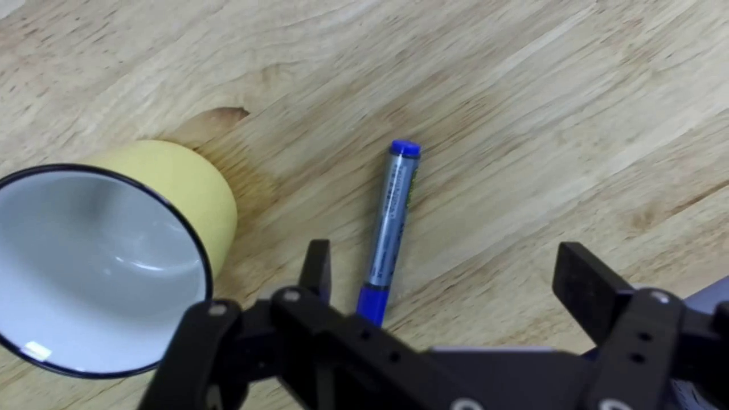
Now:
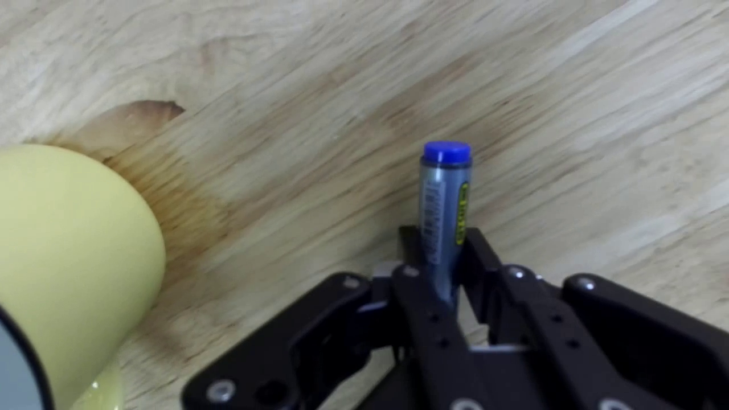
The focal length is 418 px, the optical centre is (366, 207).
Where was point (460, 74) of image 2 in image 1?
[436, 84]
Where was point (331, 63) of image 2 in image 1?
[349, 79]
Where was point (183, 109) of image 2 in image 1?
[248, 112]
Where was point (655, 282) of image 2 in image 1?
[580, 226]
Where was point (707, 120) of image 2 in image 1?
[604, 110]
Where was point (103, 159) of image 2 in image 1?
[193, 148]
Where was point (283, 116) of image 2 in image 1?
[317, 115]
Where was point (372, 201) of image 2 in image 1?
[378, 173]
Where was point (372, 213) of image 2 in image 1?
[379, 182]
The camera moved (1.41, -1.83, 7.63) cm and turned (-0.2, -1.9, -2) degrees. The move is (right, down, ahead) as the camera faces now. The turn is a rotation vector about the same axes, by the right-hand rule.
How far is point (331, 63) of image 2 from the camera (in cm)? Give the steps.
Same point in image 1: (349, 79)
Lens distortion: small
Corrected for the turn = (349, 79) rotated by (0.2, 1.9, 2) degrees = (367, 77)
Shift in x = 367 − 331 = 36 px
Pixels from centre = 367 − 366 = 1 px
Depth = (focal length × move right − pixels from centre × move ahead) ÷ shift = (418 × 1.41 − 1 × 7.63) ÷ 36 = (589.38 − 7.63) ÷ 36 = 581.75 ÷ 36 = 16.2 cm
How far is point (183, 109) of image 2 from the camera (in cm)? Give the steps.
Same point in image 1: (248, 112)
Lens distortion: small
Corrected for the turn = (248, 112) rotated by (0.2, 1.9, 2) degrees = (266, 107)
Shift in x = 266 − 183 = 83 px
Pixels from centre = 266 − 366 = -100 px
Depth = (focal length × move right − pixels from centre × move ahead) ÷ shift = (418 × 1.41 − (-100) × 7.63) ÷ 83 = (589.38 − (-763)) ÷ 83 = 1352.38 ÷ 83 = 16.3 cm
